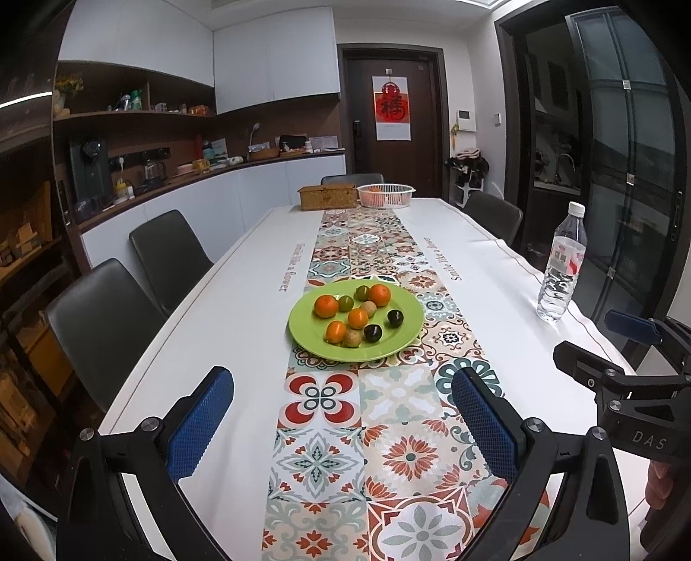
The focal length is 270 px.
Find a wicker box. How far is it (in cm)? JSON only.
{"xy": [315, 197], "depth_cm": 113.0}
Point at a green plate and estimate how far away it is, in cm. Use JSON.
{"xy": [308, 328], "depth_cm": 41.9}
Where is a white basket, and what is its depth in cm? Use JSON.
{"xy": [378, 195], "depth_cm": 105.9}
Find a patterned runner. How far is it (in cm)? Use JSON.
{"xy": [380, 472], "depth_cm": 22.5}
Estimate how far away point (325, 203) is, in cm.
113.7
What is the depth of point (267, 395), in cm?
32.2
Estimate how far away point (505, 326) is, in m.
0.396
